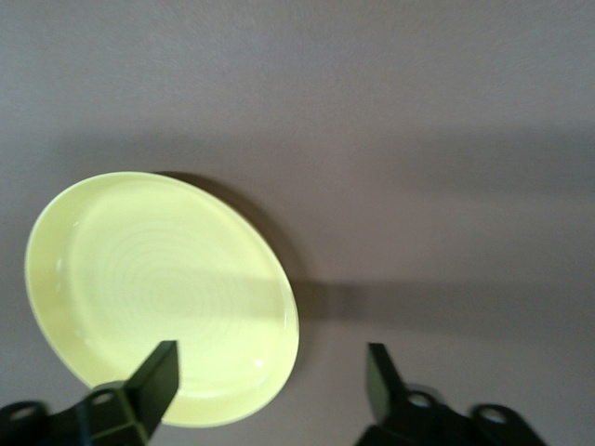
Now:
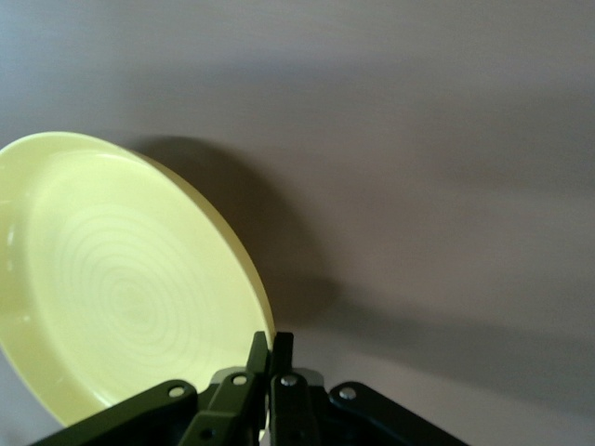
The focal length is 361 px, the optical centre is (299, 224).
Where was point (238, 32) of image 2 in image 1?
[155, 111]
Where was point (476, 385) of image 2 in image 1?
[353, 340]
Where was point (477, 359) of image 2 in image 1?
[350, 320]
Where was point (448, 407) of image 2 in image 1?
[340, 363]
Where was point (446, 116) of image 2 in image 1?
[298, 158]
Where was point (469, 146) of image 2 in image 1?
[315, 175]
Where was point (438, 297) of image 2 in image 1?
[316, 279]
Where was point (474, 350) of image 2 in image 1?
[347, 314]
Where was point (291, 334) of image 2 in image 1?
on the gripper
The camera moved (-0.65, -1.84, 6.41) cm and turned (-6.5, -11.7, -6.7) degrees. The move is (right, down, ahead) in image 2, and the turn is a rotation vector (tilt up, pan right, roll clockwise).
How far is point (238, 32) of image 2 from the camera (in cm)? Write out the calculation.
In image 1: (155, 111)
Lens distortion: small
Corrected for the turn = (155, 111) rotated by (6.5, 11.7, 6.7) degrees = (247, 60)
Parallax in y = 60 - 32 = 28 px
Pixels from centre = 60 - 224 = -164 px
Depth = (focal length * move down - pixels from centre * move ahead) / parallax = (361 * (-1.84) - (-164) * 6.41) / 28 = (-664.24 - (-1051.24)) / 28 = 387 / 28 = 13.8 cm
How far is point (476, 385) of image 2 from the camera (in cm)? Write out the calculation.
In image 1: (353, 340)
Lens distortion: small
Corrected for the turn = (353, 340) rotated by (6.5, 11.7, 6.7) degrees = (417, 311)
Parallax in y = 311 - 385 = -74 px
Pixels from centre = 311 - 224 = 87 px
Depth = (focal length * move down - pixels from centre * move ahead) / parallax = (361 * (-1.84) - 87 * 6.41) / (-74) = (-664.24 - 557.67) / (-74) = -1221.91 / (-74) = 16.5 cm
